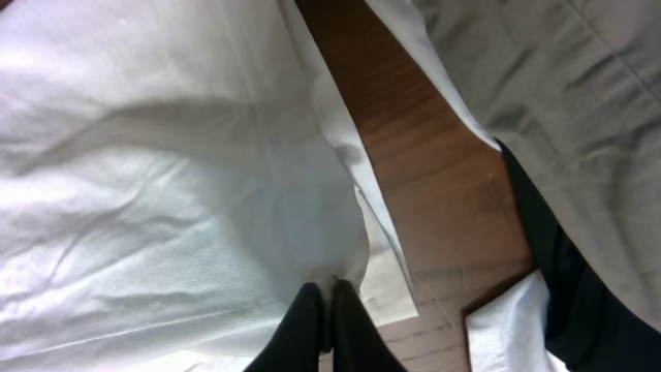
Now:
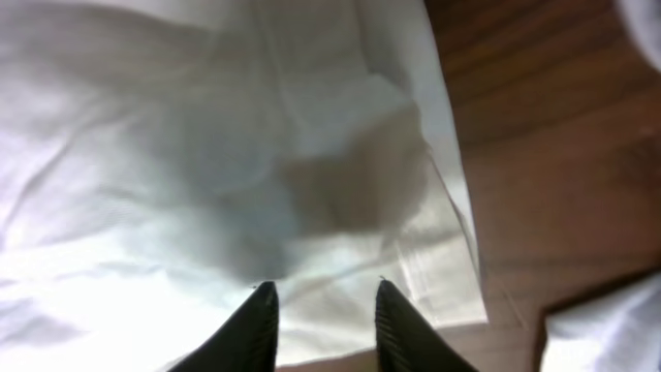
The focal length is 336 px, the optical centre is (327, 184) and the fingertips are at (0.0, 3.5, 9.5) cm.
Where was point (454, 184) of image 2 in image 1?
[382, 214]
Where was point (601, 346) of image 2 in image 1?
[506, 334]
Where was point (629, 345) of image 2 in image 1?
[522, 330]
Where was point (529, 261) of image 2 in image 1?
[443, 269]
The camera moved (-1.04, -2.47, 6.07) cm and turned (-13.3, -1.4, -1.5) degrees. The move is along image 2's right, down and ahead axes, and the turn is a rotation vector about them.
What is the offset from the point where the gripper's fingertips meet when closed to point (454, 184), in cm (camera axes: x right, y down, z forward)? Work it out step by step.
Same point in image 1: (382, 214)
Lens distortion: small
Without the rotation = (382, 214) rotated by (13.3, 1.4, 1.5) degrees = (391, 137)
Disparity in x = 391 - 454 = -63 px
Pixels from centre = 391 - 327 = 64 px
Depth = (focal length * move right - pixels from centre * move ahead) / disparity = (336 * (-1.04) - 64 * 6.07) / (-63) = (-349.44 - 388.48) / (-63) = -737.92 / (-63) = 11.7 cm
Right of the camera = (x - centre x) * depth / focal length = (454 - 327) * 11.7 / 336 = 4.4 cm
Down from the camera = (y - centre y) * depth / focal length = (184 - 184) * 11.7 / 336 = 0.0 cm
From the fingertips = (right, down, depth) - fingertips = (4.4, 0.0, 11.7) - (0.0, 3.5, 9.5) = (4.4, -3.5, 2.2) cm
Between the fingers? no
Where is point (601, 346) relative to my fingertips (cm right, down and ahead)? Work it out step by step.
Same point in image 1: (506, 334)
Lens distortion: small
Without the rotation = (506, 334) rotated by (13.3, 1.4, 1.5) degrees = (500, 253)
Disparity in x = 500 - 601 = -101 px
Pixels from centre = 500 - 327 = 173 px
Depth = (focal length * move right - pixels from centre * move ahead) / disparity = (336 * (-1.04) - 173 * 6.07) / (-101) = (-349.44 - 1050.11) / (-101) = -1399.55 / (-101) = 13.9 cm
Right of the camera ≈ 11.5 cm
Down from the camera ≈ 6.8 cm
From the fingertips = (right, down, depth) - fingertips = (11.5, 6.8, 13.9) - (0.0, 3.5, 9.5) = (11.5, 3.3, 4.4) cm
Between the fingers? no
